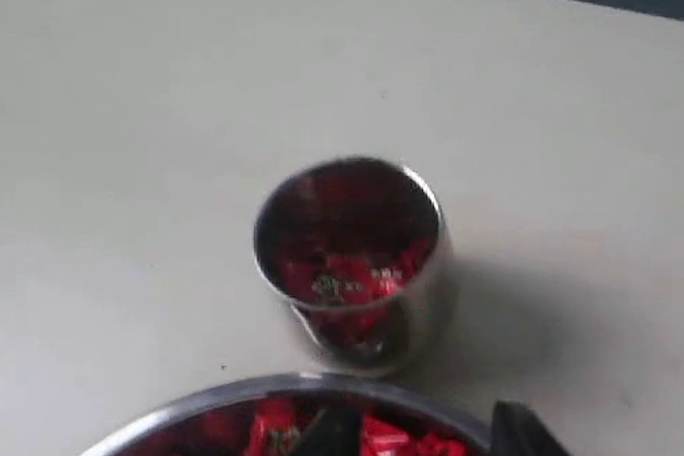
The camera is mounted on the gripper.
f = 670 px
I'm wondering whether the cup is less wide than 0.16 metres. (Y/N) Y.
Find the distance between the cup and the camera. (Unit: meters) Round it. Looks like 0.24 metres.
